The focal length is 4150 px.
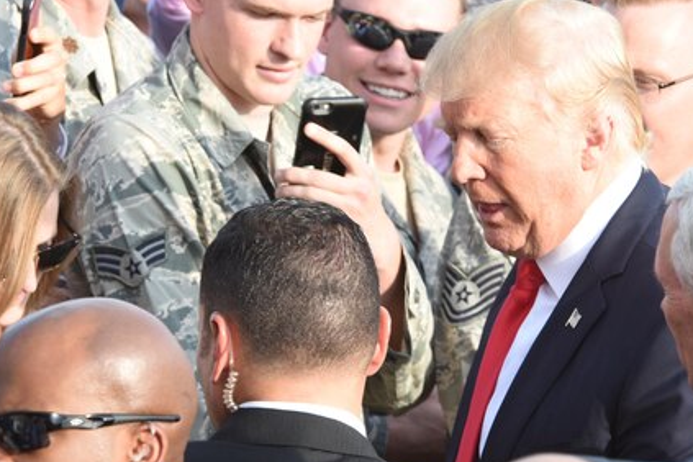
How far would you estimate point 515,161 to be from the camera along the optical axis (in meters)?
10.1

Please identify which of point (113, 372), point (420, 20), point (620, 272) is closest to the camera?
point (113, 372)

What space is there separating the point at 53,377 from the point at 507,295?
3.43 meters

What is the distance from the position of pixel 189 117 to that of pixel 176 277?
2.23 ft

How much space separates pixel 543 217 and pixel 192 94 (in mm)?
1669

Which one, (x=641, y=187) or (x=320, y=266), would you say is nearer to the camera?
(x=320, y=266)

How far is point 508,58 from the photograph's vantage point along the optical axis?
10206 mm

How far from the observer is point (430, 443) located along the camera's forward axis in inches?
473

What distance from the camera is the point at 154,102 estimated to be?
37.5ft

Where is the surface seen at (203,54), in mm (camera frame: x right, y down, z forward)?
(-398, -491, 11595)

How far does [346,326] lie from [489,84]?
6.33 feet

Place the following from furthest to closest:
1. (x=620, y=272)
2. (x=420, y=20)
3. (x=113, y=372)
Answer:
1. (x=420, y=20)
2. (x=620, y=272)
3. (x=113, y=372)

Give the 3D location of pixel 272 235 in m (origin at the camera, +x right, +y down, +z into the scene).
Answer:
(-0.15, 0.01, 8.50)

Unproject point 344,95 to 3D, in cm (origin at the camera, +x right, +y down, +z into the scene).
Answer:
(0, -40, 1215)

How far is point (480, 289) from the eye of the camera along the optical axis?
39.7ft

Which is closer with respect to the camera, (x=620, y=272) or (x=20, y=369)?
(x=20, y=369)

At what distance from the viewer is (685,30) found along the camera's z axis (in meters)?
12.0

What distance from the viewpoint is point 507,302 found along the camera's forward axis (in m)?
10.4

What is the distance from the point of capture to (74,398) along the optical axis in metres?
7.30

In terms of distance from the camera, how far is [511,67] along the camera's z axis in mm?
10198

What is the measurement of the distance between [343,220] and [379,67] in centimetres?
432

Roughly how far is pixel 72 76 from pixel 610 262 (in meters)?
3.39

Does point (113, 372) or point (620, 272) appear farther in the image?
point (620, 272)
